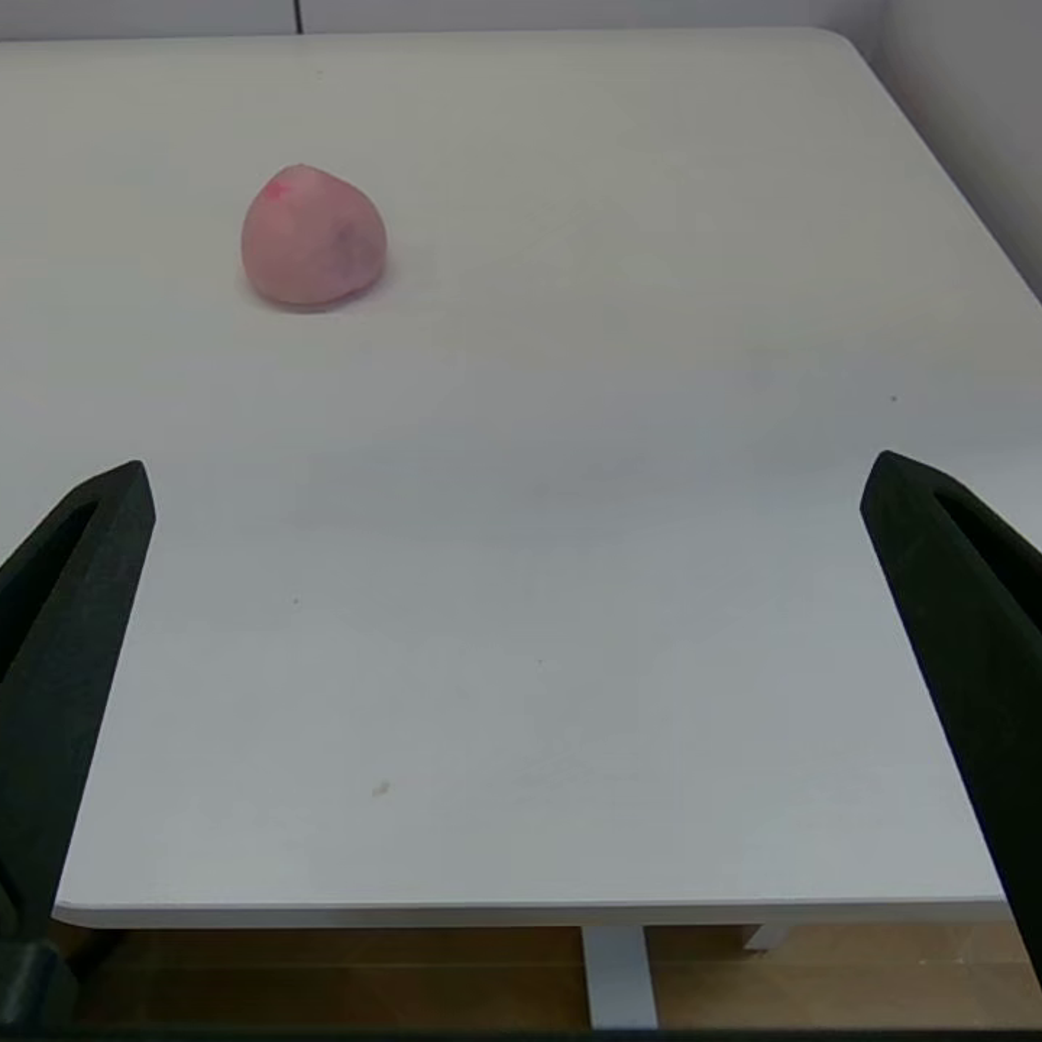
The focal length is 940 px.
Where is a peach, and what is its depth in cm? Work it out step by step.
Location: (314, 235)
Opposite edges: (240, 238), (387, 238)
Size in pixels = 387 - 240 = 147 px
Actual size ≈ 6.5 cm
Distance = focal length × actual size / size in pixels = 940 × 6.5 / 147 = 41.6 cm
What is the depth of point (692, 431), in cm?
36.6
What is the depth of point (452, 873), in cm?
25.4
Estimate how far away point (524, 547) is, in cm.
32.7
